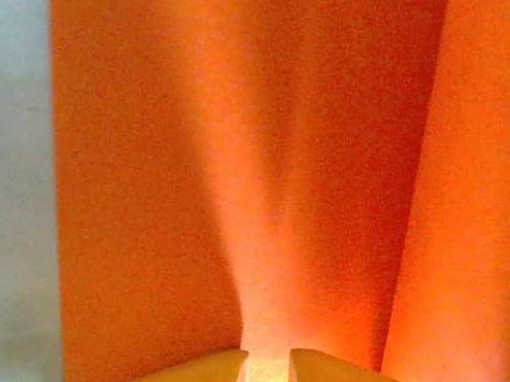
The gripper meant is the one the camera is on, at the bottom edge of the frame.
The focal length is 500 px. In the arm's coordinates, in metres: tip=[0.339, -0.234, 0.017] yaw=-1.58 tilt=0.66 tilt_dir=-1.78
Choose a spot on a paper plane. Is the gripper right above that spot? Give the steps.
Paper plane: pixel (245, 136)
Going straight down, the gripper lands at: (266, 371)
Offset right in the picture ≈ -0.002 m
Offset up in the picture ≈ 0.050 m
Picture right, in the arm's axes = (cos(yaw), sin(yaw)) = (cos(-1.58), sin(-1.58)) = (-0.009, -1.000)
Picture up, in the arm's axes = (-sin(yaw), cos(yaw)) = (1.000, -0.009)
Move = offset right × picture right + offset up × picture up = -0.002 × (-0.009, -1.000) + 0.050 × (1.000, -0.009) = (0.050, 0.002) m
New position = tip + move = (0.339, -0.234) + (0.050, 0.002) = (0.389, -0.232) m
Distance to move = √(0.050² + 0.002²) = 0.050 m
Lined up (within 0.02 m)? 0.050 ≥ 0.02, so no
